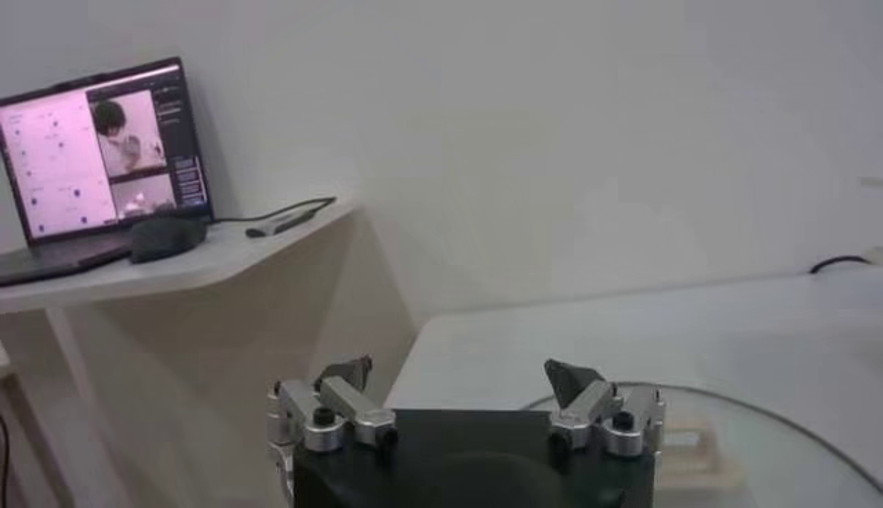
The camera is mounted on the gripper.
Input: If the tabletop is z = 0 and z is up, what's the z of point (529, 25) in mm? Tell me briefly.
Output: It's 389 mm up.
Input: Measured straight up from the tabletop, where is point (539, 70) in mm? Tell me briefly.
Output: It's 330 mm up.
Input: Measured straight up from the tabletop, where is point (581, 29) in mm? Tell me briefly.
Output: It's 369 mm up.
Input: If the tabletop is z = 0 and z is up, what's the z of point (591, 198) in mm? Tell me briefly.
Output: It's 146 mm up.
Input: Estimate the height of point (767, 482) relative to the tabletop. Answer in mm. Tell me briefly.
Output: It's 0 mm up.
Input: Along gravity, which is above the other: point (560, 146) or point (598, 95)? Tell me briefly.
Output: It's point (598, 95).
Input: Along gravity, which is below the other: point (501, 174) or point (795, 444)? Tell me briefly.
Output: Point (795, 444) is lower.
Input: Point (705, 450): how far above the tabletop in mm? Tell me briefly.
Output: Its height is 46 mm.
